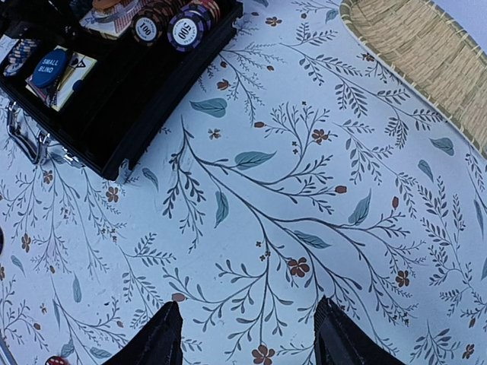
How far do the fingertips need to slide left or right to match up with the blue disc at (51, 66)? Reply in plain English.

The off-center distance of the blue disc at (51, 66) from the gripper centerline is 0.202m to the left.

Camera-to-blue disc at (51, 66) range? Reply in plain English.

In camera coordinates, the blue disc at (51, 66) has a depth of 0.200m.

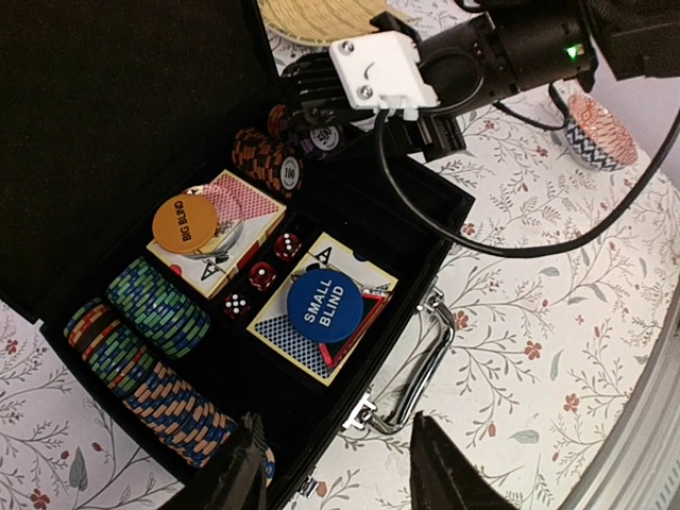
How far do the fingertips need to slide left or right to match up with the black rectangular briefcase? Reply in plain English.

The off-center distance of the black rectangular briefcase from the gripper centerline is 0.148m to the left.

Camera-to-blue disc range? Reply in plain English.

In camera coordinates, the blue disc has a depth of 0.227m.

